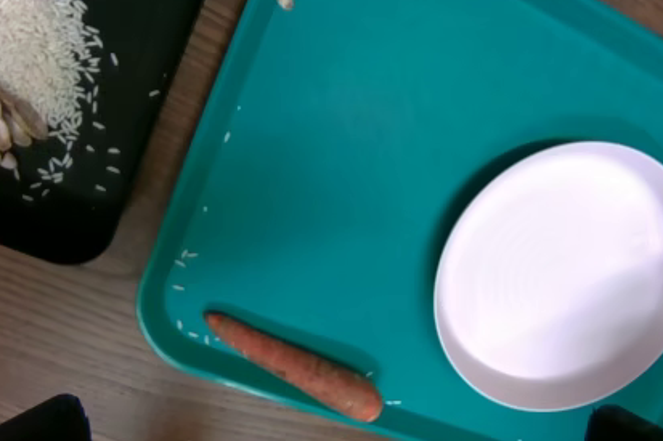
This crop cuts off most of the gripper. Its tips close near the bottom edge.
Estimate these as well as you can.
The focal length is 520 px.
From the fingertips, how far forward (along the gripper axis) is the white bowl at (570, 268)?
Answer: Around 24.1 centimeters to go.
How far ahead along the tool axis is the carrot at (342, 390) from the TCP?
Answer: The carrot is 18.5 centimeters ahead.
Which way should I jog the tool to line it up with the white bowl, left or right?
Answer: Right!
